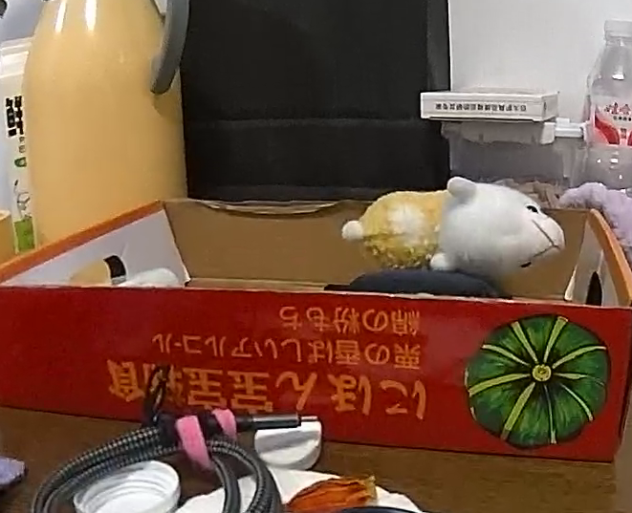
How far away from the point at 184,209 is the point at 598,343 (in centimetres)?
36.7

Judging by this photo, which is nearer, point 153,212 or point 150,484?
point 150,484

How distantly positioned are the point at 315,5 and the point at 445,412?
0.45 meters

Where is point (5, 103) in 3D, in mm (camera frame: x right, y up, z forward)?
(-315, 163, 663)

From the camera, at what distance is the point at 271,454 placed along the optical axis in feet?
0.94

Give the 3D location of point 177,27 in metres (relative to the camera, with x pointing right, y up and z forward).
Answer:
(-0.110, 0.181, 0.530)

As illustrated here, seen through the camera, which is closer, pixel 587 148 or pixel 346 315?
pixel 346 315

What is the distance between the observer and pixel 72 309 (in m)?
0.33

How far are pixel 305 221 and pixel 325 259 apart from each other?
0.03 m

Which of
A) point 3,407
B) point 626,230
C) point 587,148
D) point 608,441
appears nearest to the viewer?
point 608,441

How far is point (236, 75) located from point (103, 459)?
47.7cm

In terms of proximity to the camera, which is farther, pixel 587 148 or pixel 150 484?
pixel 587 148

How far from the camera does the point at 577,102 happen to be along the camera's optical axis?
66.3 centimetres

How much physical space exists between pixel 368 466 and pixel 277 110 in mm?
436

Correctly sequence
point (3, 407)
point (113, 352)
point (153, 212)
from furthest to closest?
point (153, 212)
point (3, 407)
point (113, 352)

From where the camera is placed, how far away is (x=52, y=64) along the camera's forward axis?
539mm

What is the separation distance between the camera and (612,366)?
264 mm

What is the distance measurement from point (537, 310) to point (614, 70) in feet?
1.49

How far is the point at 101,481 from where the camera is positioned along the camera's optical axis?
0.845ft

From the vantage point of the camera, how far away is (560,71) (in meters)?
0.66

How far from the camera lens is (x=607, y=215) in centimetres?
47.7

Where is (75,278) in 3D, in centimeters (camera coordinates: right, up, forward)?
(-15.4, -1.0, 43.6)

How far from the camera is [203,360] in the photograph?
1.036ft
